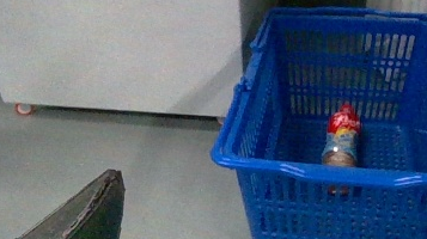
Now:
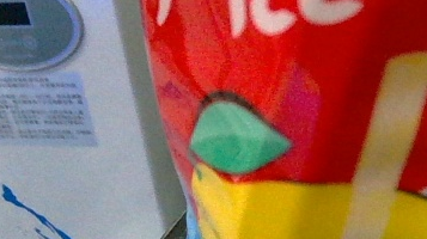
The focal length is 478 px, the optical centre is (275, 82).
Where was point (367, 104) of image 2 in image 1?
out of view
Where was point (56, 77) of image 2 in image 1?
out of view
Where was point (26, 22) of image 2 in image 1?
out of view
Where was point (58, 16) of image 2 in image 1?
out of view
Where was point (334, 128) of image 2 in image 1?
out of view
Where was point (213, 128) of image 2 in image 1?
out of view
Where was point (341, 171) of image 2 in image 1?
out of view
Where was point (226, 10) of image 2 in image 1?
out of view
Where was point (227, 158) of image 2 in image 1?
out of view
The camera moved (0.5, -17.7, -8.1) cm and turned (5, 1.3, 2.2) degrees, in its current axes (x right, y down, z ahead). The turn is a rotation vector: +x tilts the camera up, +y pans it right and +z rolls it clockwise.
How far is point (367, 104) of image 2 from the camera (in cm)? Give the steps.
In image 1: out of view, so can't triangulate
Depth ≈ 6.2 cm
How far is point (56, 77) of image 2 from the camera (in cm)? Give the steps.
In image 1: out of view, so can't triangulate
Depth ≈ 36.9 cm
